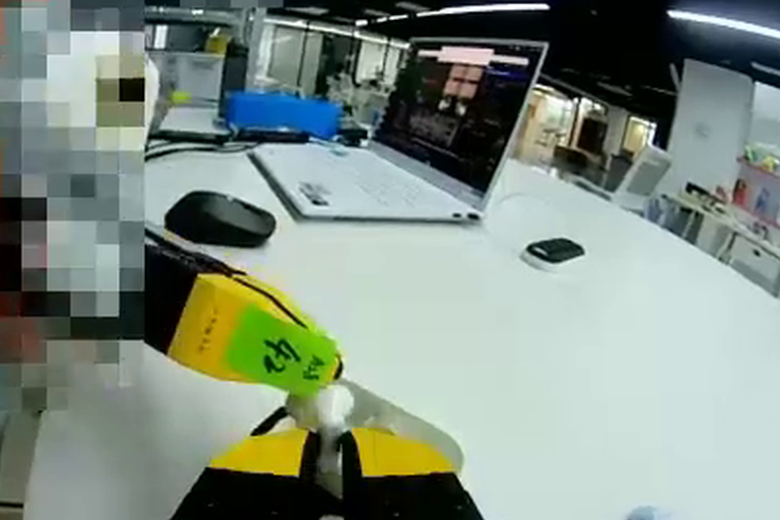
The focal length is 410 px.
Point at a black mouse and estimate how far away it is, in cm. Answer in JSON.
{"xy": [206, 217], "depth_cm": 33.8}
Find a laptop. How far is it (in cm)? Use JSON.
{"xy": [427, 169], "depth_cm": 62.5}
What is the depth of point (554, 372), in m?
0.245
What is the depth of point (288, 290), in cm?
29.7
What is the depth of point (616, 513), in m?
0.134
